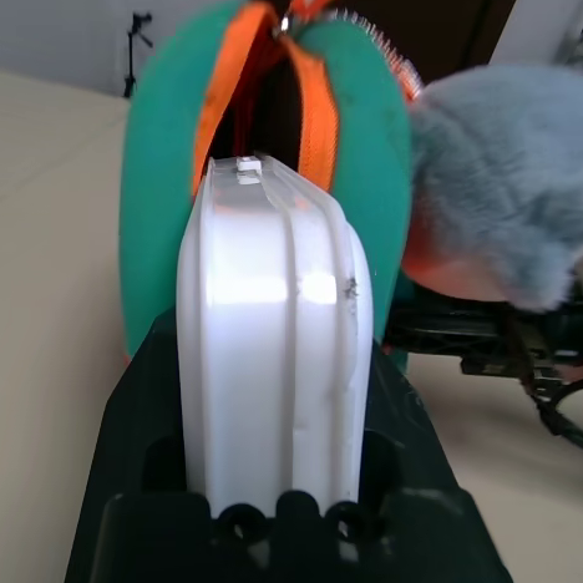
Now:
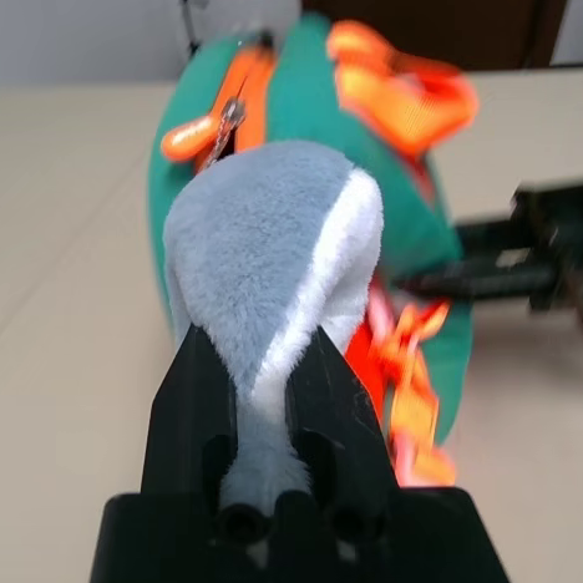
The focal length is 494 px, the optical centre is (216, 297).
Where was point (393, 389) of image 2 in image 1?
hidden
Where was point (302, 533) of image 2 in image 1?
on the gripper
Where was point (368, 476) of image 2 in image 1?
on the gripper
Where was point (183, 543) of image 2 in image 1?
on the gripper
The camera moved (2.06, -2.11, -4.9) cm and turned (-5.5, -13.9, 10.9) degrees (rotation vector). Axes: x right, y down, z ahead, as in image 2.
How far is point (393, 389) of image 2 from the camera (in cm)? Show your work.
Match in image 1: hidden, so can't triangulate
Estimated depth: about 26.4 cm
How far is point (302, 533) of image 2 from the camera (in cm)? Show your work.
Match in image 1: it moves with the camera, so can't triangulate
Estimated depth: about 6.1 cm
